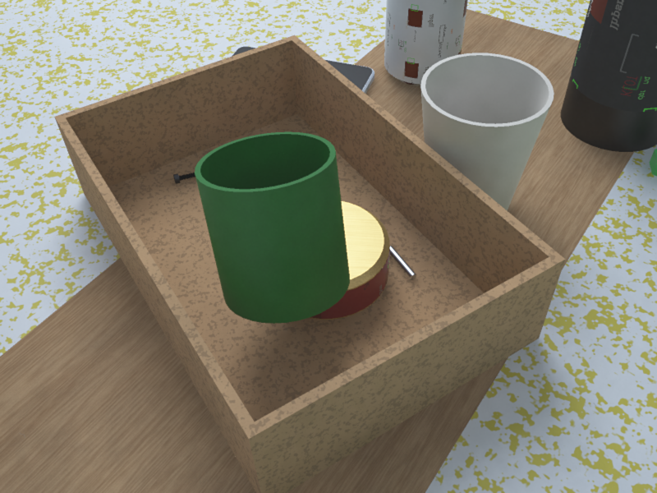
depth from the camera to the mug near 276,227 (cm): 34.4
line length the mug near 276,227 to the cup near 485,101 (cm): 22.8
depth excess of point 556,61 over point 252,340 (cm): 22.2
